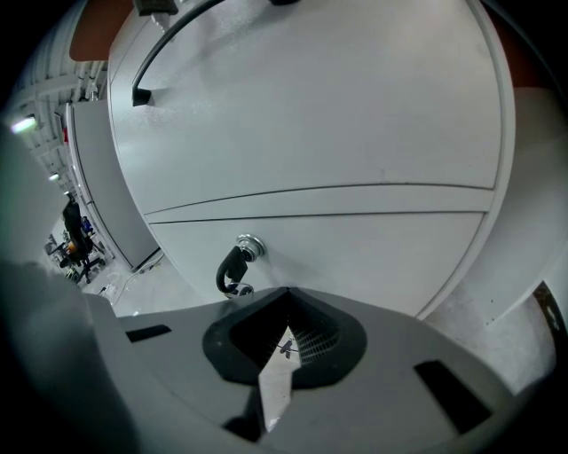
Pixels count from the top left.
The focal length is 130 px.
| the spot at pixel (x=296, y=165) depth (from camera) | 7.9 centimeters. |
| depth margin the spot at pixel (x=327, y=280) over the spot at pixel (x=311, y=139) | 3.6 centimeters. |
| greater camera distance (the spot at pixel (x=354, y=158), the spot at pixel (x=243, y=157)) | The spot at pixel (x=243, y=157). |
